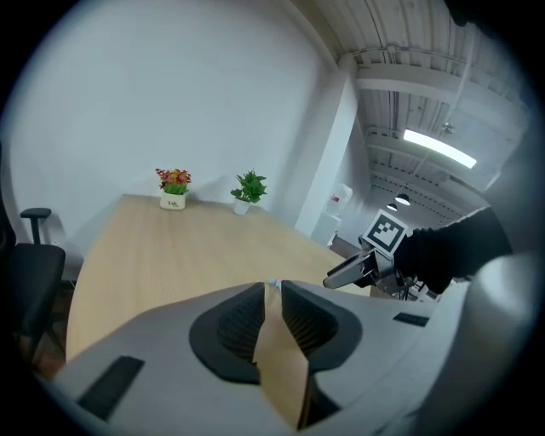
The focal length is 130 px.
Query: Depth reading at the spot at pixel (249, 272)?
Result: The spot at pixel (249, 272) lies at roughly 38.6 centimetres from the camera.
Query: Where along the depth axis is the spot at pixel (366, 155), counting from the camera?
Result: Looking through the camera, the spot at pixel (366, 155) is about 343.1 centimetres away.
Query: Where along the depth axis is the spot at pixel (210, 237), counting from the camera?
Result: The range from the camera to the spot at pixel (210, 237) is 48.9 centimetres.
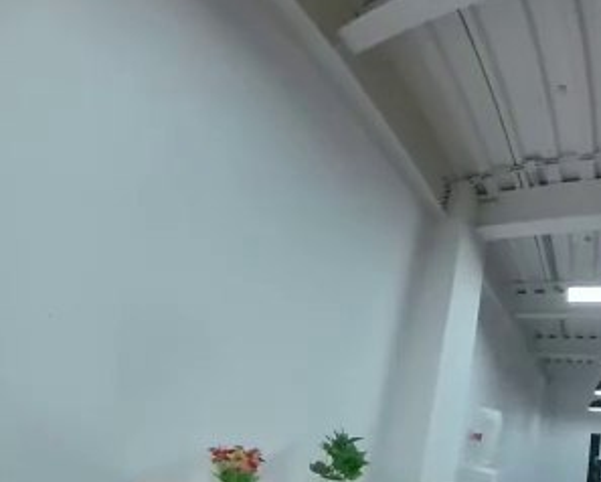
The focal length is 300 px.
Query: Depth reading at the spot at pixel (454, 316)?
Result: The spot at pixel (454, 316) lies at roughly 211.4 centimetres from the camera.
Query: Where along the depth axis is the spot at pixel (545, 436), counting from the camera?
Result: Looking through the camera, the spot at pixel (545, 436) is about 358.0 centimetres away.
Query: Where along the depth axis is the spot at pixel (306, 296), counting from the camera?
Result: The range from the camera to the spot at pixel (306, 296) is 168.1 centimetres.
